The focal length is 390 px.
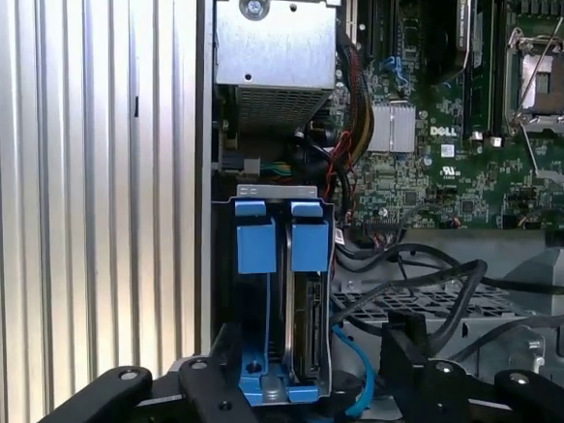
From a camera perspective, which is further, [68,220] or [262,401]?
[68,220]

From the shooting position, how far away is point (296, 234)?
0.689 ft

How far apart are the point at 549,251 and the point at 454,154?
0.116 m

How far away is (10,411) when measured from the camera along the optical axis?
339mm

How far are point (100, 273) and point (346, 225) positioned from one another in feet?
0.755

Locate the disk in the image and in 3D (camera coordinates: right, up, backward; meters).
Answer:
(311, 306), at (0.016, -0.054, -0.216)

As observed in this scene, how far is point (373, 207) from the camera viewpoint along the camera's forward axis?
0.354 m

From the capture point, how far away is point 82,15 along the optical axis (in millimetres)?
343

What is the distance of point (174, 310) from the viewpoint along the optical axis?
356 millimetres

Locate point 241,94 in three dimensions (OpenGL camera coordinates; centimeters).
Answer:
(-2.2, 6.4, -20.9)

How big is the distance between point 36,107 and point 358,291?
338 mm

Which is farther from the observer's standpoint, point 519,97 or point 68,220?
point 519,97

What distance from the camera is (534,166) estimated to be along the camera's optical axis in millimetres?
374

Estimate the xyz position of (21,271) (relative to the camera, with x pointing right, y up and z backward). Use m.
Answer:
(-0.233, -0.054, -0.338)

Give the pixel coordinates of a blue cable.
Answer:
(370, 377)

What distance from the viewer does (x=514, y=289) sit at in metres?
0.318

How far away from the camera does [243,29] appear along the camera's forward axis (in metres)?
0.195

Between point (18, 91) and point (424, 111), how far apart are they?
1.194 ft

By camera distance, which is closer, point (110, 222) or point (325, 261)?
point (325, 261)
